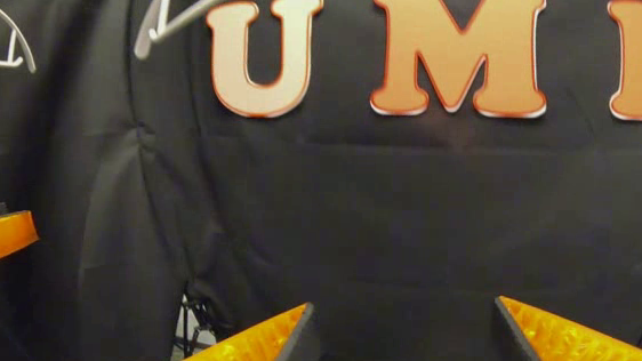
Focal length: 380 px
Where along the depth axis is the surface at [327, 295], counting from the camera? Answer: ~95.7 centimeters
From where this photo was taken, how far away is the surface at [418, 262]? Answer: ~82.8 centimeters
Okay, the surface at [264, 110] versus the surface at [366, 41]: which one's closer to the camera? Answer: the surface at [366, 41]
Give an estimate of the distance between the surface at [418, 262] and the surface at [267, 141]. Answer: ~48.2 centimeters
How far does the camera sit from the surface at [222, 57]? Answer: ~82.8 centimeters
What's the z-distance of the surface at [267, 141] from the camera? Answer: ~86.1 centimeters
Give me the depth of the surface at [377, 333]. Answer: ~95.0 centimeters
